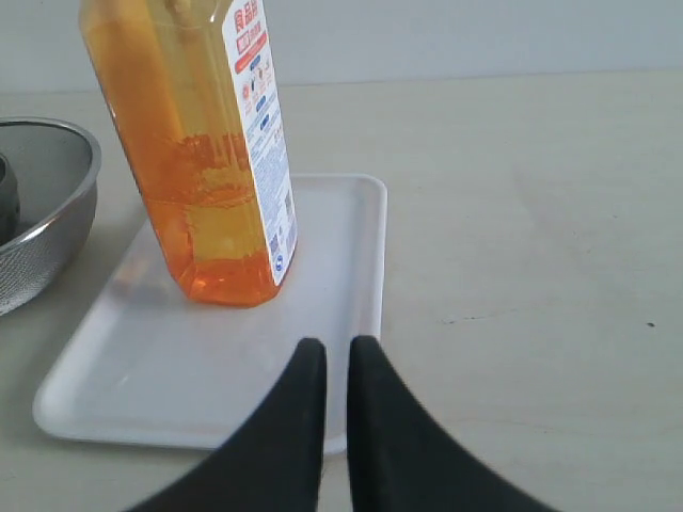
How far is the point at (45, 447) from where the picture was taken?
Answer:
29.5 centimetres
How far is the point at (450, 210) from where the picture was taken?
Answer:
43.8 centimetres
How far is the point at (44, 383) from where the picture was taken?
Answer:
32.0 centimetres
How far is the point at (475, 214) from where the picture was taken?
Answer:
43.2 centimetres
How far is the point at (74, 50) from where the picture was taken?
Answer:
66.4 centimetres
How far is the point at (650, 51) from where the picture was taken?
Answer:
62.1 centimetres
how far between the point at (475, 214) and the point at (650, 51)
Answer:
37.2 centimetres
